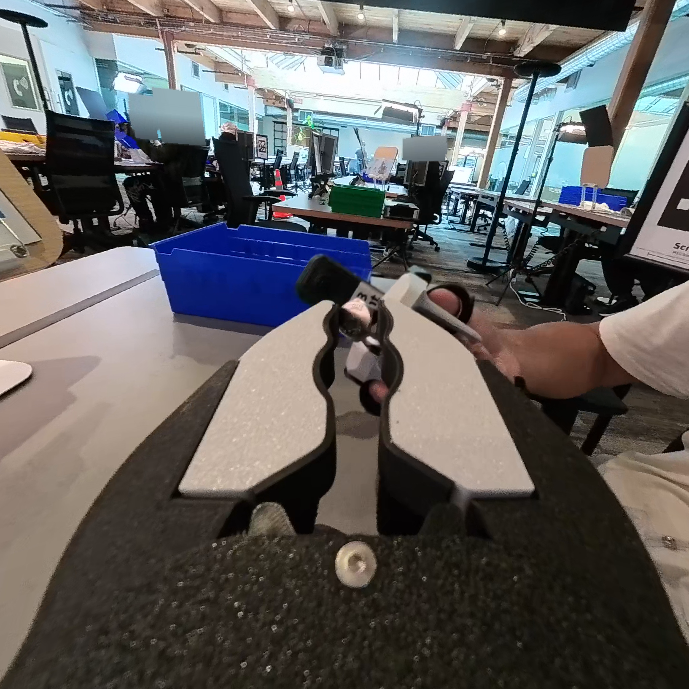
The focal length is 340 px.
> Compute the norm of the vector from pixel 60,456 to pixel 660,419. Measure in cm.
About 223.8 centimeters.
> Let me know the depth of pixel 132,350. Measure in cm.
Somewhere near 42.3 centimeters.
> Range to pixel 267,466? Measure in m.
Looks like 0.069 meters.
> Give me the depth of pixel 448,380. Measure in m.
0.087 meters.
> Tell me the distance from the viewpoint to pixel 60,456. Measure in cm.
About 28.4 centimeters from the camera.
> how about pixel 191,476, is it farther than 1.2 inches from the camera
Yes
